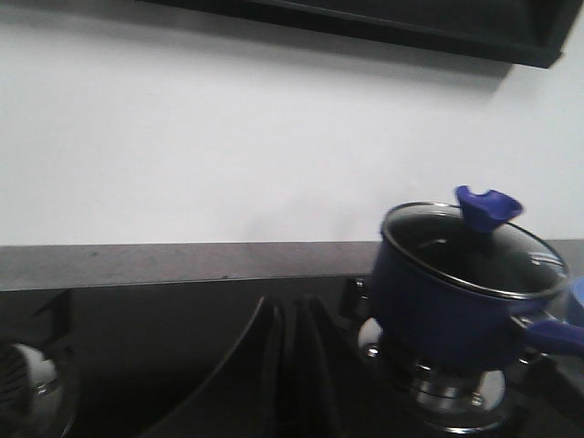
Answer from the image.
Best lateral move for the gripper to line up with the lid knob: right.
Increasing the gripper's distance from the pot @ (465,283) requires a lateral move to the left.
